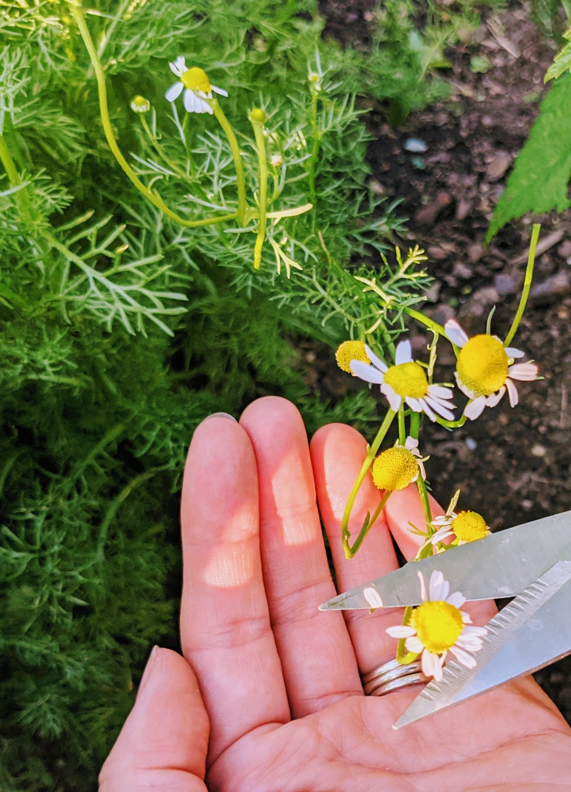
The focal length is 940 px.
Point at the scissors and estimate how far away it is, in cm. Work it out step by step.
Pixel: (490, 578)
Edge pixels: (395, 723), (568, 564)
Span in pixels = √((568 - 395)² + (723 - 564)²) = 235 px
Physical span ≈ 5.2 cm
Depth = focal length × physical span / span in pixels = 940 × 5.2 / 235 = 20.8 cm
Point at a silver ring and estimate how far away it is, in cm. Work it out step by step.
Pixel: (392, 677)
Edge pixels: (363, 684), (421, 669)
Span in pixels = √((421 - 363)² + (684 - 669)²) = 60 px
Physical span ≈ 1.5 cm
Depth = focal length × physical span / span in pixels = 940 × 1.5 / 60 = 23.5 cm
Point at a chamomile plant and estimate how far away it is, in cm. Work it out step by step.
Pixel: (405, 456)
Edge pixels: (418, 253), (424, 671)
Span in pixels = √((424 - 418)² + (671 - 253)²) = 418 px
Physical span ≈ 8.6 cm
Depth = focal length × physical span / span in pixels = 940 × 8.6 / 418 = 19.3 cm
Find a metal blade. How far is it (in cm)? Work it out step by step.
Pixel: (474, 566)
Edge pixels: (319, 609), (568, 540)
Span in pixels = √((568 - 319)² + (609 - 540)²) = 258 px
Physical span ≈ 5.8 cm
Depth = focal length × physical span / span in pixels = 940 × 5.8 / 258 = 21.1 cm
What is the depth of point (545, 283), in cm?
30.0
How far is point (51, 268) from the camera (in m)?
0.234
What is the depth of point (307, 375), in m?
0.297
